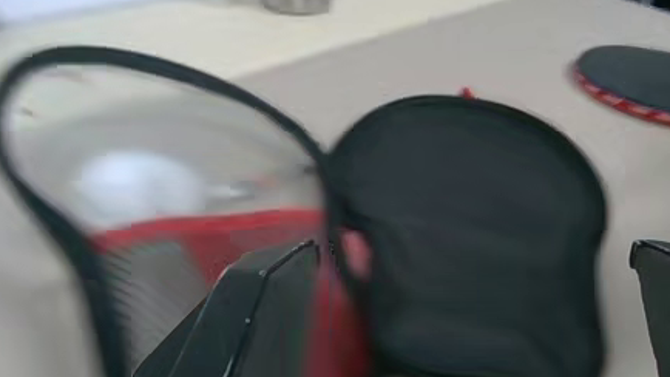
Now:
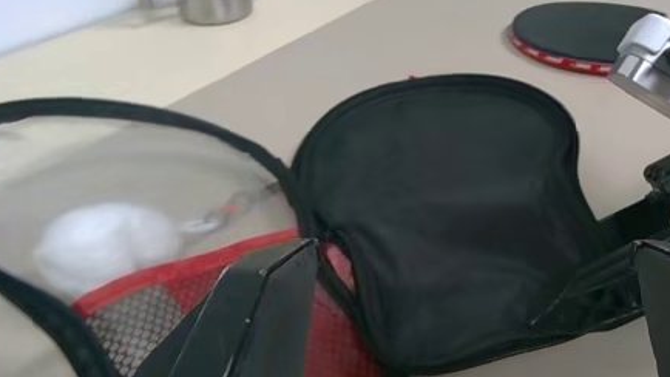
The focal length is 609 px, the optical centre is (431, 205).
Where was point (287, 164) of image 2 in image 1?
[325, 151]
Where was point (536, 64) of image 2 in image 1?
[593, 101]
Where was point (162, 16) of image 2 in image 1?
out of view
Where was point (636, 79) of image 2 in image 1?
moved
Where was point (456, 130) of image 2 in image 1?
[497, 148]
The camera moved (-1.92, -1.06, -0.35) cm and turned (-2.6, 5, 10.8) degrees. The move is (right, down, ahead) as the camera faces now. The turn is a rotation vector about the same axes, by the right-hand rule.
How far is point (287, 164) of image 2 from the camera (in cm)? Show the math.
Match in image 1: (325, 151)
Lens distortion: small
Corrected for the turn = (325, 151) rotated by (2.6, -5, -10.8) degrees = (258, 148)
Parallax in x = 258 − 287 = -29 px
Pixels from centre = 258 − 431 = -173 px
Depth = (focal length × move right − pixels from centre × move ahead) / parallax = (609 × (-1.92) − (-173) × (-0.35)) / (-29) = (-1169.28 − 60.55) / (-29) = -1229.83 / (-29) = 42.4 cm
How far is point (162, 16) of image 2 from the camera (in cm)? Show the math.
Match in image 1: out of view, so can't triangulate
Depth by eye ≈ 67.3 cm
